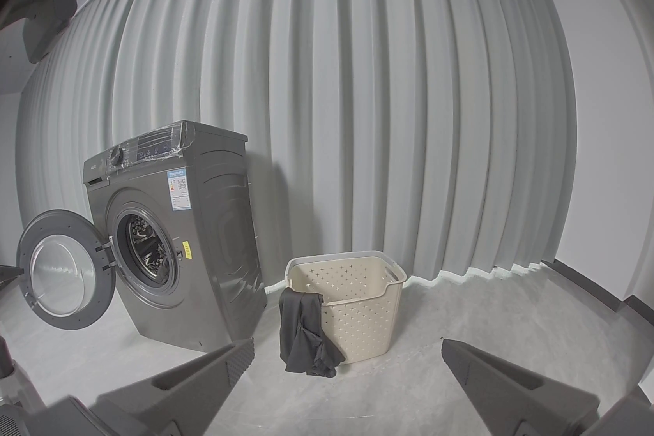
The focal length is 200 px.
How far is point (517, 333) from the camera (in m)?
0.737
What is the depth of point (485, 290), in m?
1.095
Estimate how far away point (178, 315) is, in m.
0.602
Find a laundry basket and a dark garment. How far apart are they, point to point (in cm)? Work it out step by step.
Laundry basket: pixel (359, 286), depth ≈ 86.4 cm
Dark garment: pixel (308, 351), depth ≈ 55.2 cm
Offset across the image ≈ 21.7 cm
Depth offset = 86.4 − 55.2 = 31.2 cm
Straight-line distance = √(offset across the image² + depth offset²) = √(21.7² + 31.2²) = 38.0 cm
